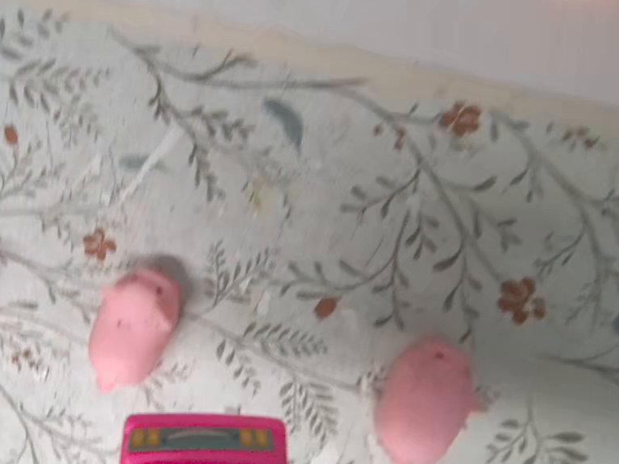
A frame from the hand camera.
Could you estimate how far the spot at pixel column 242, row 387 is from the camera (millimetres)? 225
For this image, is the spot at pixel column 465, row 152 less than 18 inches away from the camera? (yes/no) Yes
